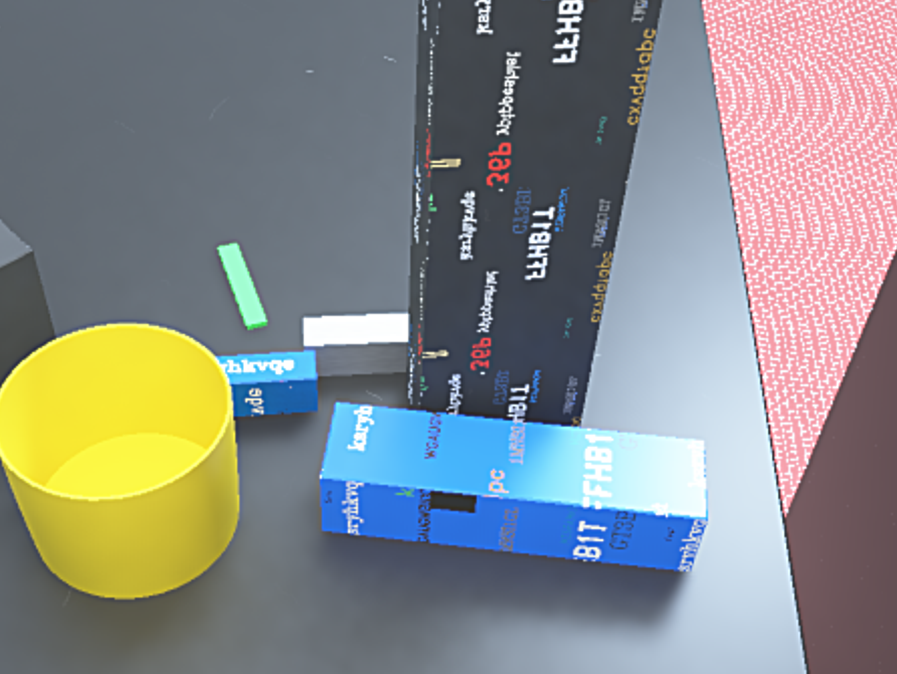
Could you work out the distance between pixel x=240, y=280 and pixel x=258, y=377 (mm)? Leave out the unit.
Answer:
95
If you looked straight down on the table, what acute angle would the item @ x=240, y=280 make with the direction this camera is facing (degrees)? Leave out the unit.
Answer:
23
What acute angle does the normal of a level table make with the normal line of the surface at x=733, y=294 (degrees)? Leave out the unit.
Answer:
0
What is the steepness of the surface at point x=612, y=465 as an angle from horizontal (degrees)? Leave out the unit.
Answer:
0
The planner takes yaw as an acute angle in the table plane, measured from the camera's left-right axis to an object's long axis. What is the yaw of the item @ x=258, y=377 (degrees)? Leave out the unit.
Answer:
8
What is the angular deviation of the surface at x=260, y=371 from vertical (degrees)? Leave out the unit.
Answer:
88
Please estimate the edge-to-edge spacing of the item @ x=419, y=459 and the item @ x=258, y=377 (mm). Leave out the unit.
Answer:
30
